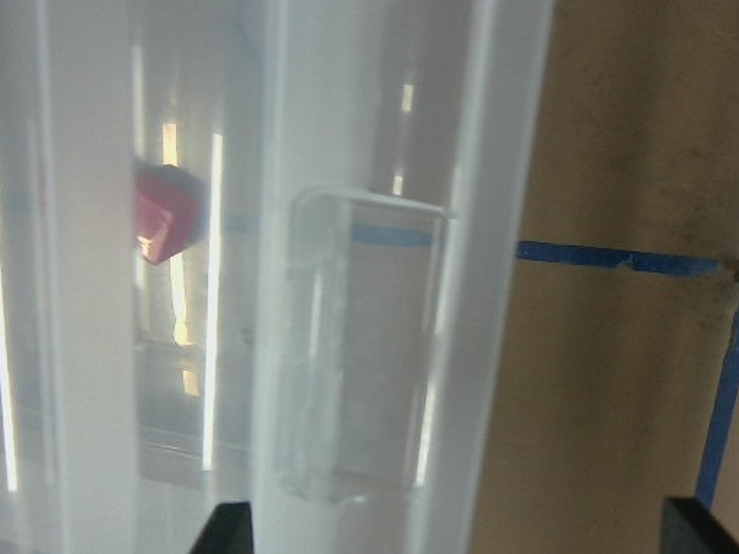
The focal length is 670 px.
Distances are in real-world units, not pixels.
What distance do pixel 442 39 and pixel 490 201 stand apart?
0.367 feet

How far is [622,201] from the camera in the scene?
0.317 meters

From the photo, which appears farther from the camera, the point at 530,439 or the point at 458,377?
the point at 530,439

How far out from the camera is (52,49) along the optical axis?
182 mm

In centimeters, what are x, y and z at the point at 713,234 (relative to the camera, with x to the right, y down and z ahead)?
(16.6, -2.0, 31.2)

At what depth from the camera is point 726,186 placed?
0.305 metres

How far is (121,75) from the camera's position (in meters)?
0.186

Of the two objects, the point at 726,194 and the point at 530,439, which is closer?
the point at 726,194

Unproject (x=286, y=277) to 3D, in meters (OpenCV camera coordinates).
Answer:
(-0.028, 0.000, 0.228)

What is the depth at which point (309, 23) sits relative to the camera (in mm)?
177

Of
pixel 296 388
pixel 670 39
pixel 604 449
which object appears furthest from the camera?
pixel 604 449

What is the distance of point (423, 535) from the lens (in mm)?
212

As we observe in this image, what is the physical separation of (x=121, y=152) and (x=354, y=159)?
0.068 meters

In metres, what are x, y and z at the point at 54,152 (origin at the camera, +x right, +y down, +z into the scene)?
(-0.086, -0.034, 0.187)

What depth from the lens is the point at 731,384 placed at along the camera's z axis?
0.330 metres

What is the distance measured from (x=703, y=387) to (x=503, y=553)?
0.149 meters

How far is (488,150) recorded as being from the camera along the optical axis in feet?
0.759

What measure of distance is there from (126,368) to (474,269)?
11.9 centimetres

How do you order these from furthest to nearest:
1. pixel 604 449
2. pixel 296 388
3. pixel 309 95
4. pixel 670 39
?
pixel 604 449, pixel 670 39, pixel 296 388, pixel 309 95

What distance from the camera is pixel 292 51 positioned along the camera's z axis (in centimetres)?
17.9

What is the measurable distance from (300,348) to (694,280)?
0.199 metres

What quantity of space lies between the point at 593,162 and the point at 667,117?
3.8 centimetres

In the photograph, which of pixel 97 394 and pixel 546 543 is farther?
pixel 546 543
